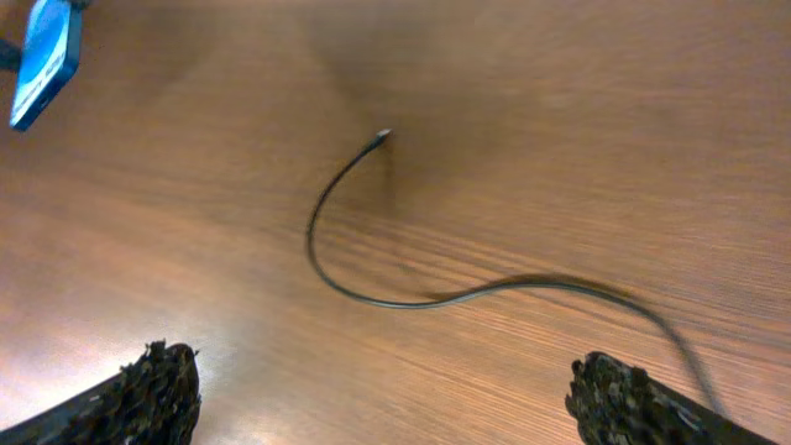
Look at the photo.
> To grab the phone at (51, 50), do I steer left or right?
left
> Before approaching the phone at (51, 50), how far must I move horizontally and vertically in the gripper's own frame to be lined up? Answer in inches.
left by 9.3 inches, then up by 2.5 inches
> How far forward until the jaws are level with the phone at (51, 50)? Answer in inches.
8.8 inches
